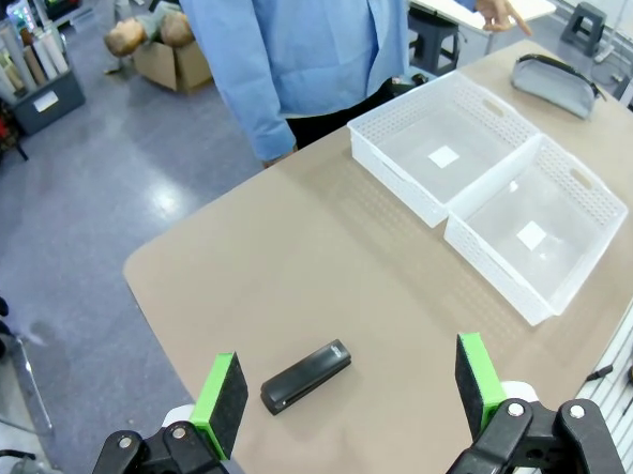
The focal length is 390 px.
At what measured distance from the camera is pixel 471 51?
2.271 meters

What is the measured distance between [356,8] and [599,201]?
0.548 metres

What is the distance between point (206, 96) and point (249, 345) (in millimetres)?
2062

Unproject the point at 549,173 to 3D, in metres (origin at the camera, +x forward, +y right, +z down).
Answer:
(0.624, 0.431, -0.119)

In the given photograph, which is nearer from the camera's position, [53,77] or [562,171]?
[562,171]

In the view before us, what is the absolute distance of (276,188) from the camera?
0.632 m

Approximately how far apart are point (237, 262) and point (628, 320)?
783 millimetres

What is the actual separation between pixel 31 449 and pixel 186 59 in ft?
7.020

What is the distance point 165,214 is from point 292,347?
1.443m

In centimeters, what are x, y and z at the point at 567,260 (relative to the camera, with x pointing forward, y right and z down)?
(54.7, 41.2, 3.7)

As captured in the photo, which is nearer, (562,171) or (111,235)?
(562,171)

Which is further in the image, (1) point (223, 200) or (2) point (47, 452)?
(2) point (47, 452)

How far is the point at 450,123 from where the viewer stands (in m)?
0.712

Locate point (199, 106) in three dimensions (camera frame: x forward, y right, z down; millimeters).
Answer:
(2155, -693, -777)

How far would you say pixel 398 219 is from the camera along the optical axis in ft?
1.955

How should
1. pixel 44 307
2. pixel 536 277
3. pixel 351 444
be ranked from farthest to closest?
pixel 44 307 > pixel 536 277 > pixel 351 444

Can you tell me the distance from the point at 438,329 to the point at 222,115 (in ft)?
6.324

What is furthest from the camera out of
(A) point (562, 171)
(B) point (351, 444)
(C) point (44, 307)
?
(C) point (44, 307)

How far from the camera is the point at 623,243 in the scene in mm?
564

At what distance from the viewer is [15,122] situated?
206.5 cm

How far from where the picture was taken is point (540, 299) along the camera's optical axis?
1.447 ft

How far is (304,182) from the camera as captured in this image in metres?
0.638

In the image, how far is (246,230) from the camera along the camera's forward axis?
591mm
